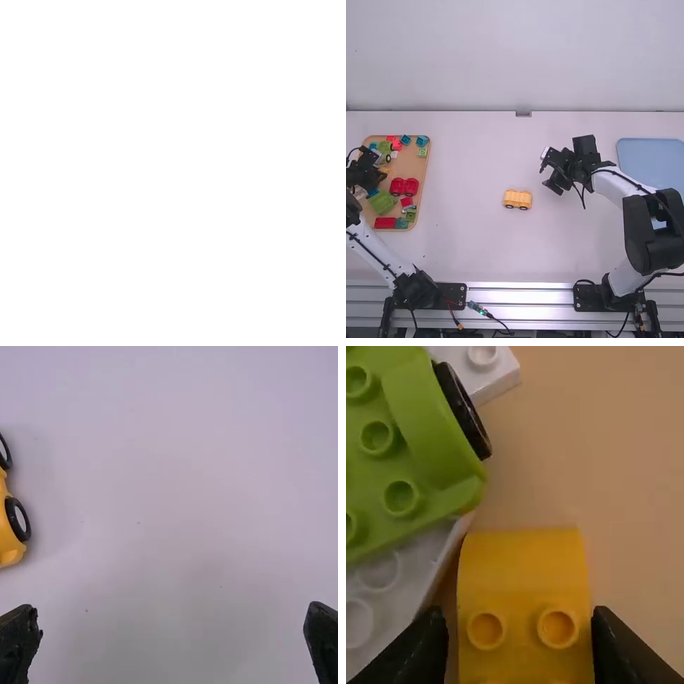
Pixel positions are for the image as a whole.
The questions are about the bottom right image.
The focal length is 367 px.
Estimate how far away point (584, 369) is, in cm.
11.6
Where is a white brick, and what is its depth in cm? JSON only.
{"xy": [472, 349], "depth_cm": 10.9}
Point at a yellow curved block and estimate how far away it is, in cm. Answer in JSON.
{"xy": [525, 576], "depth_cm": 8.7}
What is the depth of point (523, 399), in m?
0.117
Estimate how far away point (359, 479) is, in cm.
8.9
